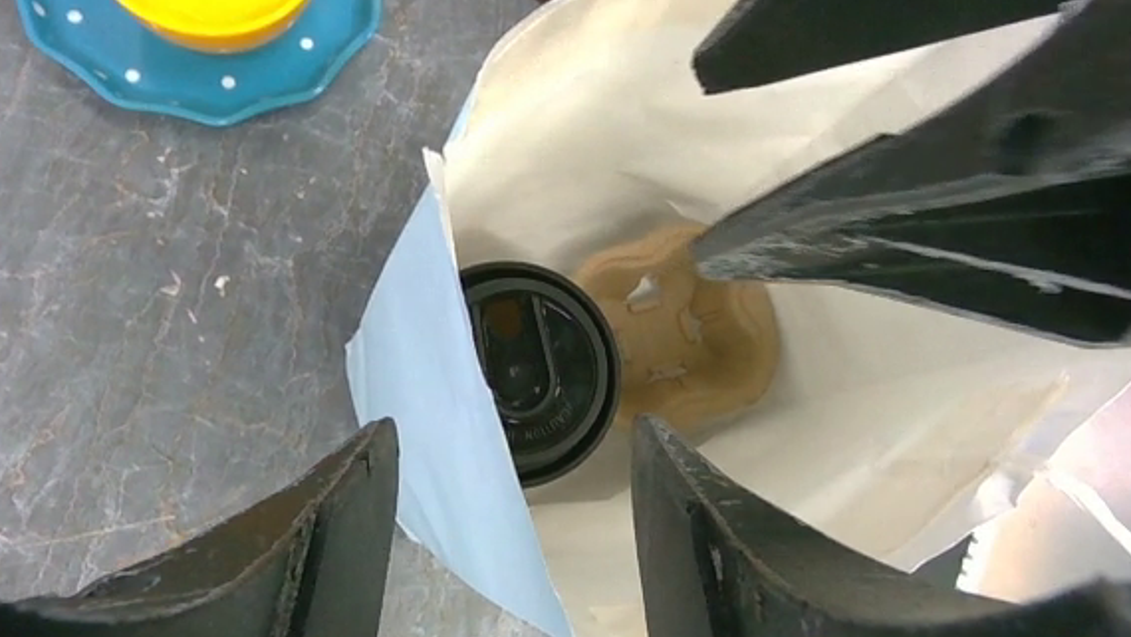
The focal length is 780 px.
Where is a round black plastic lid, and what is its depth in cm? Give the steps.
Pixel: (542, 338)
Edges: (517, 262), (583, 460)
Size in pixels = √((583 - 517)² + (460 - 262)²) = 209 px
True size ≈ 8.1 cm
Distance from the camera = focal length · true size / size in pixels = 780 · 8.1 / 209 = 30.2 cm
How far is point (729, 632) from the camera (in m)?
0.08
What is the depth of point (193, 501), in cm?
39.3
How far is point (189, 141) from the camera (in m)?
0.42
